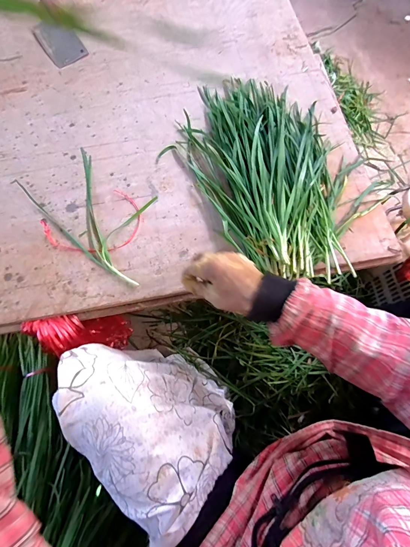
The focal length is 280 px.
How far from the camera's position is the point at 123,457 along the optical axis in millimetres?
350

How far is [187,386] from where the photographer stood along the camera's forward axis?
1.590ft

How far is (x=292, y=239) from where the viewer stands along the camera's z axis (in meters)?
0.450

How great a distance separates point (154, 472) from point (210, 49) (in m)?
0.859

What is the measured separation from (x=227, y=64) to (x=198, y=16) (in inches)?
7.05

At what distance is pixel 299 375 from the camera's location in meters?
0.658

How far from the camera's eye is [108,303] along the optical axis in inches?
18.70

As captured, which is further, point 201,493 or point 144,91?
point 144,91

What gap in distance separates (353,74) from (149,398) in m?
1.451

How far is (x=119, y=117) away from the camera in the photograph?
0.625 meters

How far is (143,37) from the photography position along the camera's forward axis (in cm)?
72.1

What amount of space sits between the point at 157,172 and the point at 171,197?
0.066 metres

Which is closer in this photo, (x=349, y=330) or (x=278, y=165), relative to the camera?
(x=349, y=330)

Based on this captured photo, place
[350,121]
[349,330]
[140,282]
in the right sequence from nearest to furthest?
[349,330] → [140,282] → [350,121]

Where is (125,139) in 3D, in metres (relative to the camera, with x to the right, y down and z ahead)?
(-0.169, -0.282, 0.600)

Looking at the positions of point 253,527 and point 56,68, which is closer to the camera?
point 253,527

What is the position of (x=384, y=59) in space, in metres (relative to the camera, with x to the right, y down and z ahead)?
(0.783, -0.934, 1.236)

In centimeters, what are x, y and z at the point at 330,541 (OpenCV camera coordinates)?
(10.3, 22.0, 23.3)

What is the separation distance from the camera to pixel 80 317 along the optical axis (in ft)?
1.598

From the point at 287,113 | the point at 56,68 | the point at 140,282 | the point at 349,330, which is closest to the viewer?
the point at 349,330

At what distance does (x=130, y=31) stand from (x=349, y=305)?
2.811 feet

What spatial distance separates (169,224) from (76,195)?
7.83 inches

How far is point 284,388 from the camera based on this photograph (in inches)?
26.57
